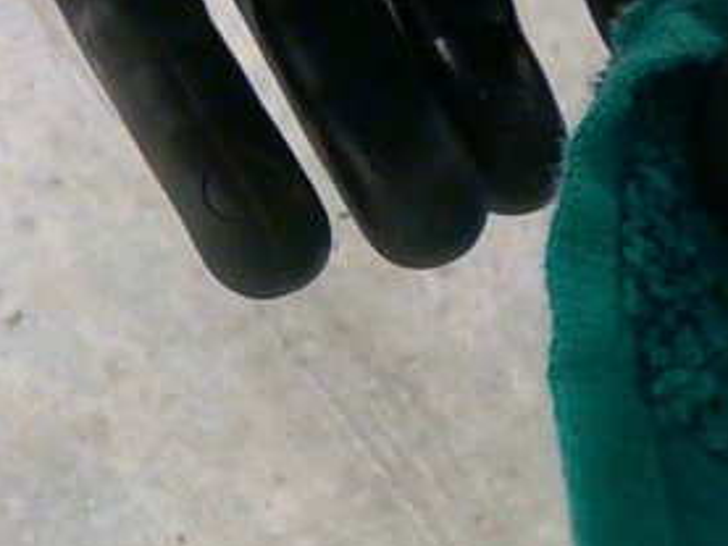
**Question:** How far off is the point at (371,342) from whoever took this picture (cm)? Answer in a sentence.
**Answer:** The distance from the camera to the point at (371,342) comes out to 71.8 cm.

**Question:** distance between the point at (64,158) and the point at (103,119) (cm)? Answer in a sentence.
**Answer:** The 3D distance between the point at (64,158) and the point at (103,119) comes to 3.7 cm.

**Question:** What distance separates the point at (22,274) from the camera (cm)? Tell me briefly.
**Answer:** The scene depth at the point at (22,274) is 68.8 cm.

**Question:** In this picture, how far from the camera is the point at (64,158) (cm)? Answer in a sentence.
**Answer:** From the look of it, the point at (64,158) is 70.9 cm from the camera.

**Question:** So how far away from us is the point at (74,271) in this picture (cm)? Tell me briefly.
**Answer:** The scene depth at the point at (74,271) is 69.3 cm.

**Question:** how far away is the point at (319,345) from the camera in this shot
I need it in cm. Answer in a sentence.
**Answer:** From the viewpoint of this photo, the point at (319,345) is 71.1 cm away.

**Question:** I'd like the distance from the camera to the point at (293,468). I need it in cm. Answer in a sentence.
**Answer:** The z-distance from the camera to the point at (293,468) is 68.9 cm.

